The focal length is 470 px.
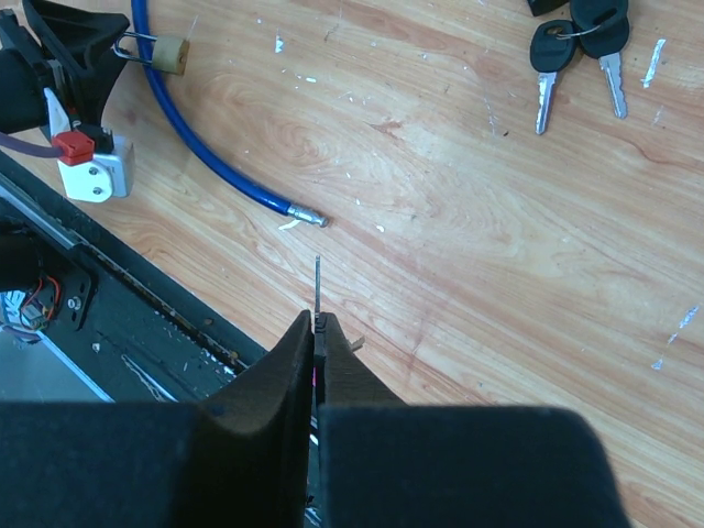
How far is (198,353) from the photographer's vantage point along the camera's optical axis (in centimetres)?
43.1

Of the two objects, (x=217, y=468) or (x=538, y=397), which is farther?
(x=538, y=397)

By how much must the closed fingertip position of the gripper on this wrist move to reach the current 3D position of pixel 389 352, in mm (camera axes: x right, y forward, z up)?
(38, 200, -46)

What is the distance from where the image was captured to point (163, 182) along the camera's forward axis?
1.415 feet

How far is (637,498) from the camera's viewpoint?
28.8 cm

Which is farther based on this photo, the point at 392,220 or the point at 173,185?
the point at 173,185

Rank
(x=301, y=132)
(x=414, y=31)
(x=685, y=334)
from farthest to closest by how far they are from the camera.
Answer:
(x=301, y=132), (x=414, y=31), (x=685, y=334)

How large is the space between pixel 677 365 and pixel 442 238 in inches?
6.05

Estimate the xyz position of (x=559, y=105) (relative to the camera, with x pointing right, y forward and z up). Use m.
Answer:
(0.125, 0.287, 0.096)

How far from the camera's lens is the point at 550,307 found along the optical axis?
29.9cm

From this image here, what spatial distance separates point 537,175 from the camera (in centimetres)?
29.6

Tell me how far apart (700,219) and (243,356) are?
35.2cm

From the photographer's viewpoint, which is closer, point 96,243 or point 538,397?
point 538,397

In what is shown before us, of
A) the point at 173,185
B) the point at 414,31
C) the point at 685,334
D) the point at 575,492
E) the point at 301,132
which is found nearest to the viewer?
the point at 575,492

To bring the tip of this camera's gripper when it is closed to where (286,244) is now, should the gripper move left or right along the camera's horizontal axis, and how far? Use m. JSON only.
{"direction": "left", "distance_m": 0.042}

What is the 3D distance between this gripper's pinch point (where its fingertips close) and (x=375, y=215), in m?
0.204

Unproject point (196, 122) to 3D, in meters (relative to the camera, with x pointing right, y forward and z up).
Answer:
(-0.136, 0.408, 0.124)

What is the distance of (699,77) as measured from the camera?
0.257 metres

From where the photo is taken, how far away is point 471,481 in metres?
0.031

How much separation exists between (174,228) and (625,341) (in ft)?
1.196

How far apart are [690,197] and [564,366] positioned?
0.119 metres

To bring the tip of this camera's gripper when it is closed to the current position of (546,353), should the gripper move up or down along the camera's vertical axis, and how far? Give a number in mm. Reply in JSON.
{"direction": "down", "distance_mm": 38}

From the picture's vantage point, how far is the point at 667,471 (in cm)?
28.0

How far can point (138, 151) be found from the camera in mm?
443

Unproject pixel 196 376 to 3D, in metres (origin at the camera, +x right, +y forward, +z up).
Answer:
(-0.144, 0.433, -0.104)

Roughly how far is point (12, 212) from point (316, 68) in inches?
16.16

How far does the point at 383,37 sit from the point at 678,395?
29.1cm
